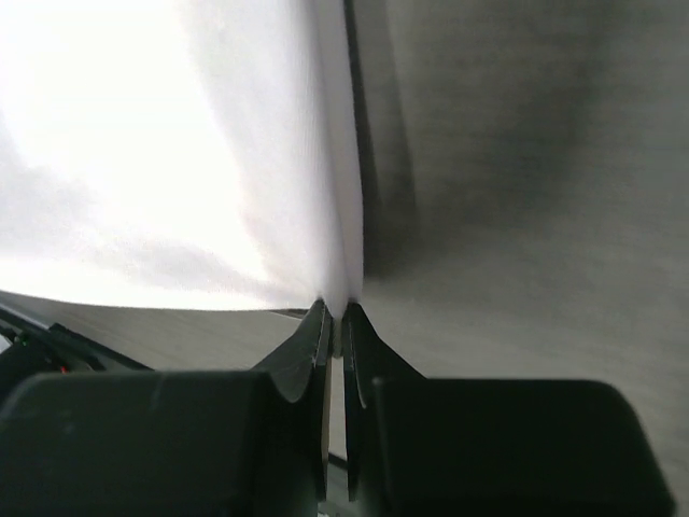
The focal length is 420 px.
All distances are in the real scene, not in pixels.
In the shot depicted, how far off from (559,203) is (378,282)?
6.9 centimetres

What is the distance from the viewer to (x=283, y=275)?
0.157 m

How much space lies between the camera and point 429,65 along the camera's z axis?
99 millimetres

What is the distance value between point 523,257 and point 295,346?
0.069 metres

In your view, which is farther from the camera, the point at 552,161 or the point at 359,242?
the point at 359,242

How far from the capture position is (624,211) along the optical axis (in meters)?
0.098

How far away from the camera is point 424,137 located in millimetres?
111

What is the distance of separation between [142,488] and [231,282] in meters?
0.146

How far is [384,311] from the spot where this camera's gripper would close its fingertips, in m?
0.023

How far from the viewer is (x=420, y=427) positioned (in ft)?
0.119

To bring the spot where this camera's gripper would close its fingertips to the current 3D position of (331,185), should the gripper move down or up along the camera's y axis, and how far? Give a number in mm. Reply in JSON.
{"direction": "up", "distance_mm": 39}

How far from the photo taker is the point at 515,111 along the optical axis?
96 mm

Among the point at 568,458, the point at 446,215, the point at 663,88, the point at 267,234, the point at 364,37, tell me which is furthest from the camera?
the point at 267,234

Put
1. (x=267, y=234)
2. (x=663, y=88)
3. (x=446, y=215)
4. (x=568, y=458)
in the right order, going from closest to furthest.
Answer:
1. (x=568, y=458)
2. (x=663, y=88)
3. (x=446, y=215)
4. (x=267, y=234)

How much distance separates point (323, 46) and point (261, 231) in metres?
0.068

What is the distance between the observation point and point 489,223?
11.8 cm

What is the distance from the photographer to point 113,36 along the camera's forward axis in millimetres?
133

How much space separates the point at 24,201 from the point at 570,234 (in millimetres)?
250

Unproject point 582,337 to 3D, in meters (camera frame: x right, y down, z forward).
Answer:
(0.072, 0.024, 0.126)

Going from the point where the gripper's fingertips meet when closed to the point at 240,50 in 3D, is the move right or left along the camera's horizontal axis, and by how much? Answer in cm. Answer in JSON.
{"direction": "left", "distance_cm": 2.6}

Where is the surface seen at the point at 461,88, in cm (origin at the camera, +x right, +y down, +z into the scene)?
(2.7, -4.0, 9.9)

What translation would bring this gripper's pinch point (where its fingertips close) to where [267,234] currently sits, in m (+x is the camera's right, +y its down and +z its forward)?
(-0.025, -0.026, 0.001)

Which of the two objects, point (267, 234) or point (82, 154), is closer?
point (267, 234)

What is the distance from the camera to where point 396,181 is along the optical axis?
12.3cm

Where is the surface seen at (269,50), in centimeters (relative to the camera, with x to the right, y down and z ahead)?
(-2.0, -5.5, 11.0)

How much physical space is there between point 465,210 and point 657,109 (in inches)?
1.90

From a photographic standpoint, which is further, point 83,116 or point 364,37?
point 83,116
